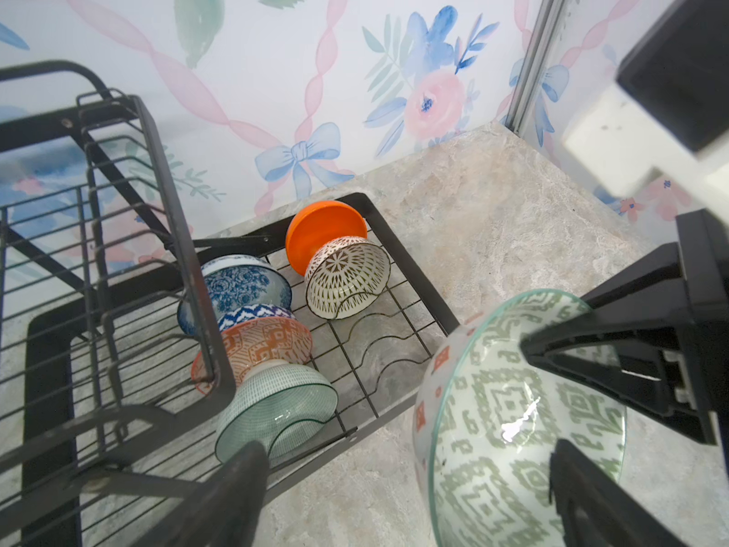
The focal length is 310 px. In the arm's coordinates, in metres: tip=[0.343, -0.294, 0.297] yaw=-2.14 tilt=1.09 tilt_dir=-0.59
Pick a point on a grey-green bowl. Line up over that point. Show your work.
Grey-green bowl: pixel (513, 416)
Where the gripper would land: (396, 497)
Offset right in the picture ≈ 0.066 m
Offset up in the picture ≈ 0.030 m
Picture right, in the arm's axes = (cos(yaw), sin(yaw)) = (cos(-2.14), sin(-2.14)) = (-0.539, -0.842)
Picture up, in the arm's axes = (-sin(yaw), cos(yaw)) = (0.842, -0.539)
Move = offset right × picture right + offset up × picture up = 0.066 × (-0.539, -0.842) + 0.030 × (0.842, -0.539) = (-0.010, -0.072) m
Target = tip + move = (0.343, -0.294) + (-0.010, -0.072) = (0.333, -0.366) m
Distance to move = √((-0.010)² + (-0.072)²) = 0.073 m
Lined up before the move (within 0.02 m)? 0.073 ≥ 0.02, so no
